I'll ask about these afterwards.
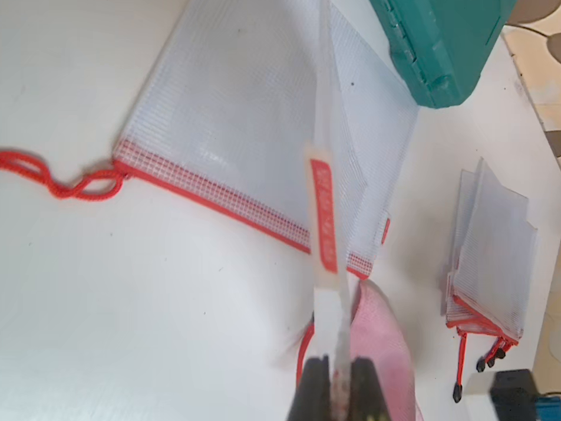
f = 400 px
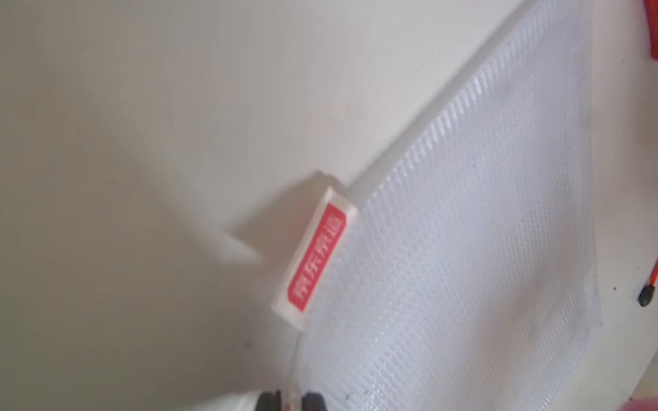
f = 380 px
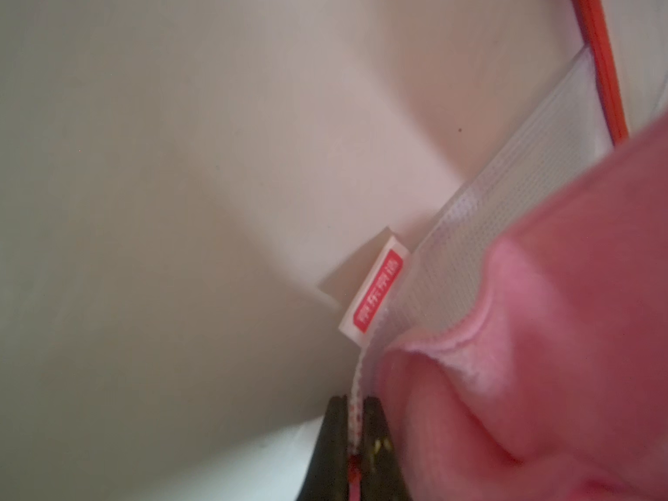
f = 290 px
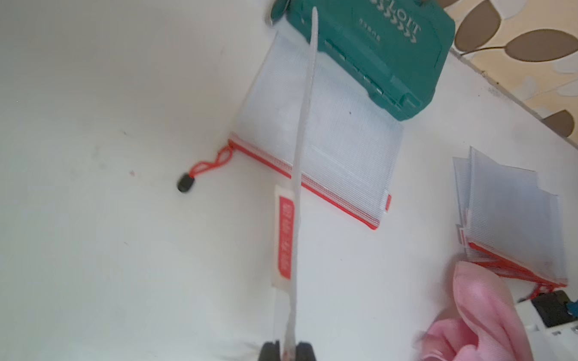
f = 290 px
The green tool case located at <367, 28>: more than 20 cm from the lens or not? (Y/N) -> Y.
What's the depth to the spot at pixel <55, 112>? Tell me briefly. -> 28.9 cm, roughly.
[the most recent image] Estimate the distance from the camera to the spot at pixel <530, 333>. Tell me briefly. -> The depth is 32.9 cm.
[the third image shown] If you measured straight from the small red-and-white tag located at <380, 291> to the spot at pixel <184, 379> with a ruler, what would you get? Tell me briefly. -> Approximately 5.6 cm.
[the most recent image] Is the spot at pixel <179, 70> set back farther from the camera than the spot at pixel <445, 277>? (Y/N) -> N.
